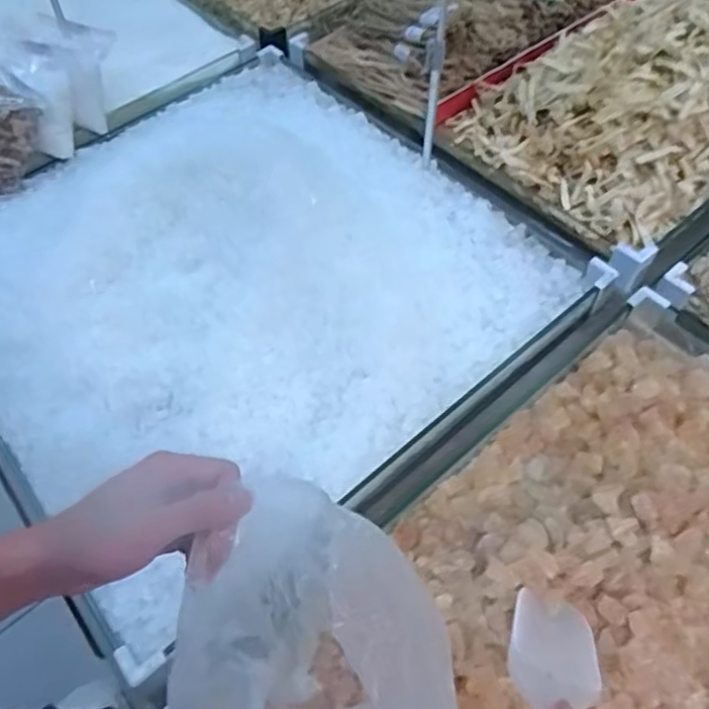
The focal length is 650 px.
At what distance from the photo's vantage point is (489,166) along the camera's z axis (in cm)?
104.5

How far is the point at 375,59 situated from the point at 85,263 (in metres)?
0.64

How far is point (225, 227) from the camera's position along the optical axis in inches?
33.45

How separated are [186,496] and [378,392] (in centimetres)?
41.7

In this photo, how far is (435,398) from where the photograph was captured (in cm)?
80.3

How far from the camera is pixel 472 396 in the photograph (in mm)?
818

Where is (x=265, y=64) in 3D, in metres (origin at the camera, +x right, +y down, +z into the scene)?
(-0.170, -0.550, 1.179)

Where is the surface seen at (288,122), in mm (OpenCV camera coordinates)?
(-109, -378, 1025)

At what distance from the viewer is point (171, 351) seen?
829mm

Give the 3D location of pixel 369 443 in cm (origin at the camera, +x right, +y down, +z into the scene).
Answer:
(1.4, 10.1, 77.4)

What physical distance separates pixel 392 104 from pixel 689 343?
61.2 cm

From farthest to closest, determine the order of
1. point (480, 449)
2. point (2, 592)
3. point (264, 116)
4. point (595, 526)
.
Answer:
1. point (264, 116)
2. point (480, 449)
3. point (595, 526)
4. point (2, 592)

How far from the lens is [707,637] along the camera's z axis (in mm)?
657

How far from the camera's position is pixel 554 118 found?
1031 millimetres

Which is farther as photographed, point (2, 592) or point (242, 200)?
point (242, 200)

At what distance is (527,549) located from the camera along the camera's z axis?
2.254 feet

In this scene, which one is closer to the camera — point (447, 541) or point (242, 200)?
point (447, 541)

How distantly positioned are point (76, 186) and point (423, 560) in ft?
2.39

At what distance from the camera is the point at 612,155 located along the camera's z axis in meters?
0.99

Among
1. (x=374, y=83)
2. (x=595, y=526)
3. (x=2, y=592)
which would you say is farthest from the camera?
(x=374, y=83)

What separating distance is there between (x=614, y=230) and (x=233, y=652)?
0.78 metres

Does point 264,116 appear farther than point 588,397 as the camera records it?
Yes

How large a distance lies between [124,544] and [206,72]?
101.0 cm
